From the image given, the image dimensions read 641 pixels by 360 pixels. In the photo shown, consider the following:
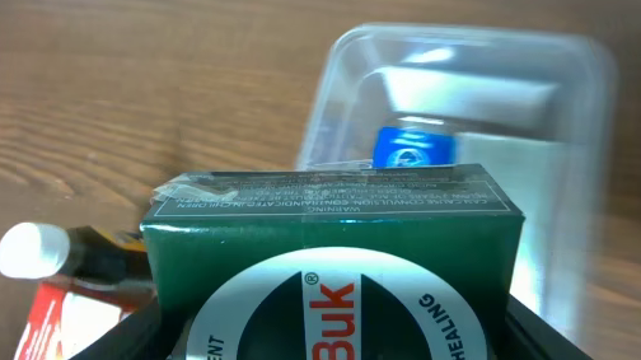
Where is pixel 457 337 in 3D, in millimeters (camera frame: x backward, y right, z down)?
(-70, 23, 27)

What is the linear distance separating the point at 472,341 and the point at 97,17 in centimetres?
49.9

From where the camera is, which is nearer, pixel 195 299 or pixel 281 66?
pixel 195 299

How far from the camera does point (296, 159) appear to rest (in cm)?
32.1

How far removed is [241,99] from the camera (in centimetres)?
35.3

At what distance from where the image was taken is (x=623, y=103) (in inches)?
10.04

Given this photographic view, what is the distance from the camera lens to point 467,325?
0.070 metres

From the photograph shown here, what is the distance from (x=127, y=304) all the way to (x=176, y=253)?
282 millimetres

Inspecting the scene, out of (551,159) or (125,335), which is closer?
(125,335)

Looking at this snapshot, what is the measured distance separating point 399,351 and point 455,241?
0.022 metres

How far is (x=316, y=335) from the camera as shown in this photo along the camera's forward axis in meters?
0.071

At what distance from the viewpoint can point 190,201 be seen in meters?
0.073

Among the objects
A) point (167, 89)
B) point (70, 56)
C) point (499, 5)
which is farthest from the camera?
point (70, 56)

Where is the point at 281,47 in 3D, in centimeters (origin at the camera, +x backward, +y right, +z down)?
(-35.4, -3.3, -11.4)

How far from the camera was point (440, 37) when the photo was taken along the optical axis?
20.9 centimetres

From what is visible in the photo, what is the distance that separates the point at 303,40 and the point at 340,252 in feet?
1.022

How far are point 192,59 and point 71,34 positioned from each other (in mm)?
170

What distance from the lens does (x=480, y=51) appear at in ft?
0.675

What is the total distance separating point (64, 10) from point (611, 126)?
1.774 ft

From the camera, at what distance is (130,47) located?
41.4 cm

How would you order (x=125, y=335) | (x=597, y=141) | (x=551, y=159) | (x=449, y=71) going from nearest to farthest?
(x=125, y=335) < (x=551, y=159) < (x=449, y=71) < (x=597, y=141)

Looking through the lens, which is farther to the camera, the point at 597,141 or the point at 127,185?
the point at 127,185

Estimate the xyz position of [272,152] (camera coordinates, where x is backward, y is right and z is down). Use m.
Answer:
(-0.330, -0.037, -0.023)
